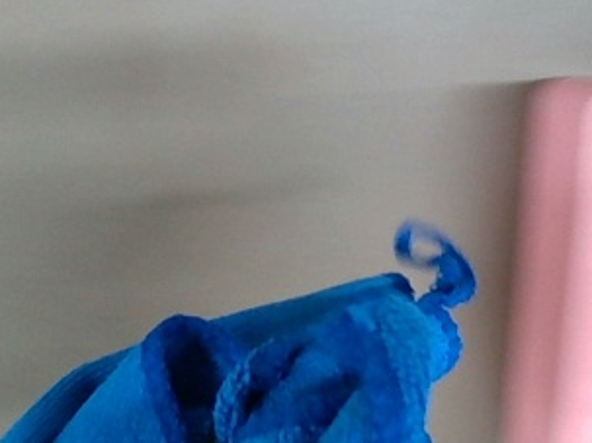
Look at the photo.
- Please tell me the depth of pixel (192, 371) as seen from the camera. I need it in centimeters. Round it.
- That's 15 centimeters.
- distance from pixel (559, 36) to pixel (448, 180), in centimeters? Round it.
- About 9 centimeters, straight-line.
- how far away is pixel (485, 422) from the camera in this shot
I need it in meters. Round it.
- 0.43 meters.
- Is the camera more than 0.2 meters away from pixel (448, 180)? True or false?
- True.
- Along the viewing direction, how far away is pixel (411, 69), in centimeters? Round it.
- Roughly 37 centimeters from the viewpoint.
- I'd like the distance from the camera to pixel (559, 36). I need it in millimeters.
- Somewhere near 368 millimeters.
